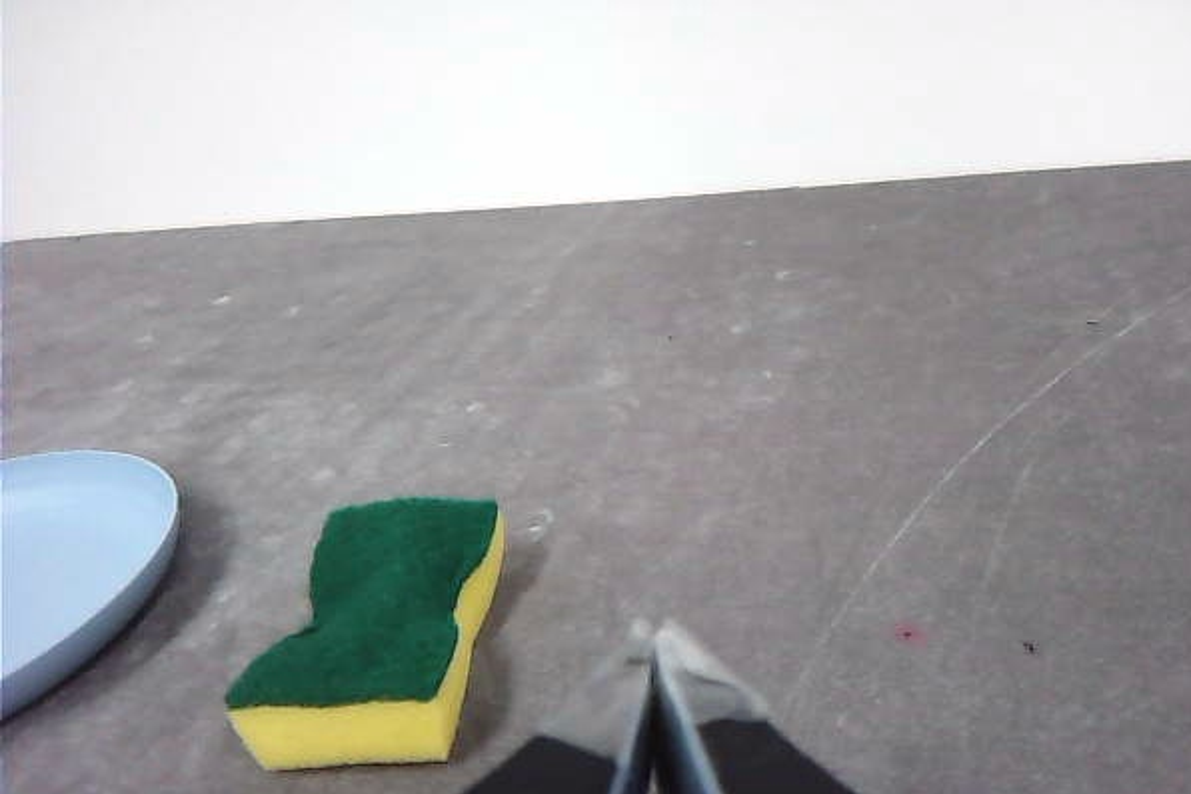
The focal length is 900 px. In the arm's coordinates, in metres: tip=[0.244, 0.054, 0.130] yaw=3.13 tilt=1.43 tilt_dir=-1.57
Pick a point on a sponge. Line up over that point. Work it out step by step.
Sponge: at (380, 623)
Going straight down, the gripper lands: below the image
Error right in the image ≈ -0.098 m
Error up in the image ≈ 0.131 m
Image right, in the arm's axes = (cos(yaw), sin(yaw)) = (cos(3.13), sin(3.13)) = (-1.000, 0.012)
Image up, in the arm's axes = (-sin(yaw), cos(yaw)) = (-0.012, -1.000)
Move = error right × image right + error up × image up = -0.098 × (-1.000, 0.012) + 0.131 × (-0.012, -1.000) = (0.096, -0.132) m
New position = tip + move = (0.244, 0.054) + (0.096, -0.132) = (0.340, -0.078) m
Distance to move = √(0.096² + (-0.132)²) = 0.163 m
Lined up before the move (within 0.02 m)? 0.163 ≥ 0.02, so no
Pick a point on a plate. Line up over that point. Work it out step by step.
Plate: at (80, 561)
Going straight down, the gripper lands: below the image
Error right in the image ≈ -0.265 m
Error up in the image ≈ 0.227 m
Image right, in the arm's axes = (cos(yaw), sin(yaw)) = (cos(3.13), sin(3.13)) = (-1.000, 0.012)
Image up, in the arm's axes = (-sin(yaw), cos(yaw)) = (-0.012, -1.000)
Move = error right × image right + error up × image up = -0.265 × (-1.000, 0.012) + 0.227 × (-0.012, -1.000) = (0.262, -0.230) m
New position = tip + move = (0.244, 0.054) + (0.262, -0.230) = (0.506, -0.176) m
Distance to move = √(0.262² + (-0.230)²) = 0.349 m
Lined up before the move (within 0.02 m)? 0.349 ≥ 0.02, so no
